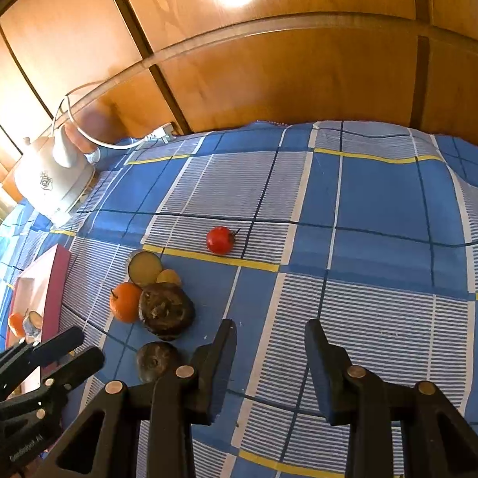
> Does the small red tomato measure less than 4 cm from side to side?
yep
